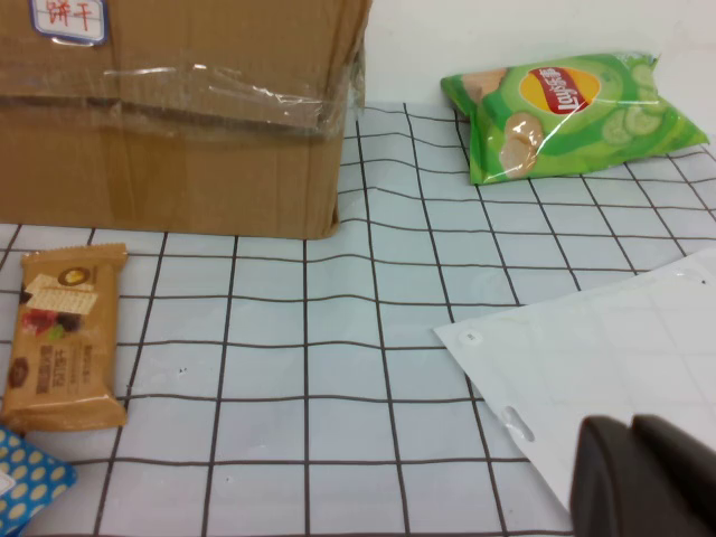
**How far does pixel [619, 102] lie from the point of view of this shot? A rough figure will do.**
Pixel [619, 102] has a depth from the camera of 52 centimeters.

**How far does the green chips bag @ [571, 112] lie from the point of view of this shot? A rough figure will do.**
The green chips bag @ [571, 112] has a depth from the camera of 51 centimeters.

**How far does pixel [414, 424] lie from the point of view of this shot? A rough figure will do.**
Pixel [414, 424] has a depth from the camera of 35 centimeters.

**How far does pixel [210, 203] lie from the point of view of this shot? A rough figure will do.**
Pixel [210, 203] has a depth from the camera of 41 centimeters.

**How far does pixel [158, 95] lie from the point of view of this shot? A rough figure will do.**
Pixel [158, 95] has a depth from the camera of 35 centimeters.

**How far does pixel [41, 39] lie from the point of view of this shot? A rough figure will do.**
Pixel [41, 39] has a depth from the camera of 33 centimeters.

